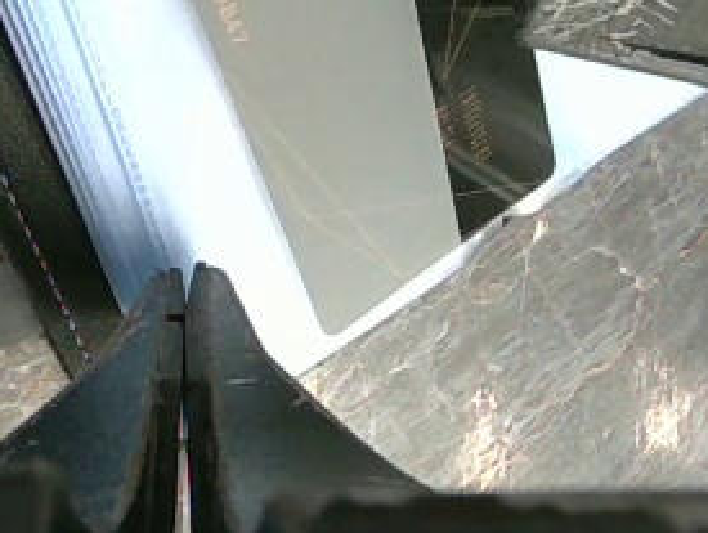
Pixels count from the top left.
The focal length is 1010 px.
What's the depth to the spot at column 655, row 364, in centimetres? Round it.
26 centimetres

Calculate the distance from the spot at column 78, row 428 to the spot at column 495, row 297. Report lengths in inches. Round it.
5 inches

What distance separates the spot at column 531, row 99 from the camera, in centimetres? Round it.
18 centimetres

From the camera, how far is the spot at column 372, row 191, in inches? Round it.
6 inches

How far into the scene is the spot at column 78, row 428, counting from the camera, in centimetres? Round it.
9 centimetres

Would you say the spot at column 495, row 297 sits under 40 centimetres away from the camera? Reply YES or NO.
YES

